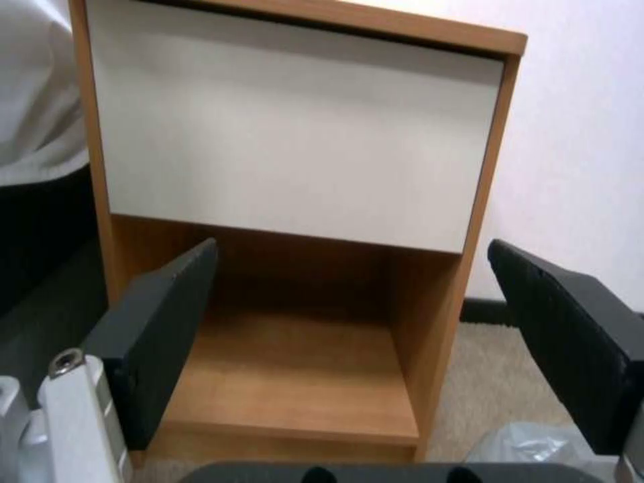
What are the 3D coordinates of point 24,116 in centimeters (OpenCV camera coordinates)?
(-27.1, -8.2, 29.3)

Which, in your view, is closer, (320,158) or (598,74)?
(320,158)

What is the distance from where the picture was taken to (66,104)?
1.145 ft

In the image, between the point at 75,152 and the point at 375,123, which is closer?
the point at 375,123

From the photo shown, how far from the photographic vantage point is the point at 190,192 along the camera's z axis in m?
0.312

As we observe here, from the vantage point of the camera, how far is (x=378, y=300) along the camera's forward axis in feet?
2.123

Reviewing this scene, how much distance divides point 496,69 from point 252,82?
21.4 cm

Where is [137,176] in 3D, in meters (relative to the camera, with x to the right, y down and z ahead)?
(-0.175, -0.043, 0.305)

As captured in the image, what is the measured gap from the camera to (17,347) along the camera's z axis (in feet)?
1.151

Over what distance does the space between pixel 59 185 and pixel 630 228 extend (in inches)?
40.43

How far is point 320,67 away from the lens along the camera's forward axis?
0.281m

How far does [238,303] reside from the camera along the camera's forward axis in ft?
1.952

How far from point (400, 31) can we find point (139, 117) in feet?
0.759

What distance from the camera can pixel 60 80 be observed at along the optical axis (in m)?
0.336

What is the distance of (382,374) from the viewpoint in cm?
50.8

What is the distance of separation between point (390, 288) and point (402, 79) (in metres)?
0.371

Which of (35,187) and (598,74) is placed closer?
(35,187)

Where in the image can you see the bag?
[530,443]
